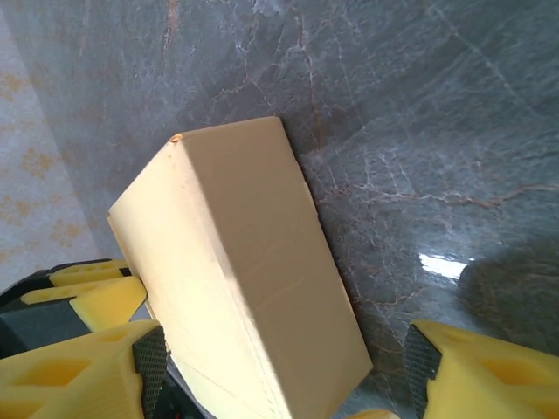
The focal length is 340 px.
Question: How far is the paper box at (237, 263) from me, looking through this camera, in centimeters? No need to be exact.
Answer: 10 cm

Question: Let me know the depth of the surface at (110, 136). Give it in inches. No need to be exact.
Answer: 12 in

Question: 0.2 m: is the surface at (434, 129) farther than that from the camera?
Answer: no

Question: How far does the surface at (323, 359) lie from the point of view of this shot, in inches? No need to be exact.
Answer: 5 in

